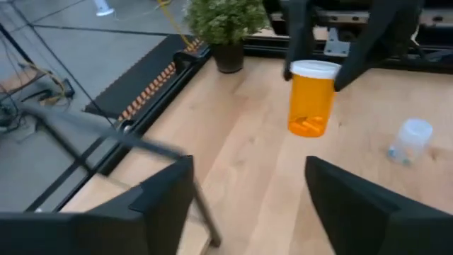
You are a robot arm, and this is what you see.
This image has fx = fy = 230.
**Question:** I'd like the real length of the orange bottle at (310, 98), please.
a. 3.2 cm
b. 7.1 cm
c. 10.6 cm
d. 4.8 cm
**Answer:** b

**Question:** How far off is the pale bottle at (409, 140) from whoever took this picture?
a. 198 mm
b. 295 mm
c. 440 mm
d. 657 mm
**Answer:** b

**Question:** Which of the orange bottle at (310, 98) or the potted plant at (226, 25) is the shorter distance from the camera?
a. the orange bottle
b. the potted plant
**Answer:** a

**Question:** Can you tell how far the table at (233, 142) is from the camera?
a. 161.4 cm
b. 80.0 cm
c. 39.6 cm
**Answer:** c

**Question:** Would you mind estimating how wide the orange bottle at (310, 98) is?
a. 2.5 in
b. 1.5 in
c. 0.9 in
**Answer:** b

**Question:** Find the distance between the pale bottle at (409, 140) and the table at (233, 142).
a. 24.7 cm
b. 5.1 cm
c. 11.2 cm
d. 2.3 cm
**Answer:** a

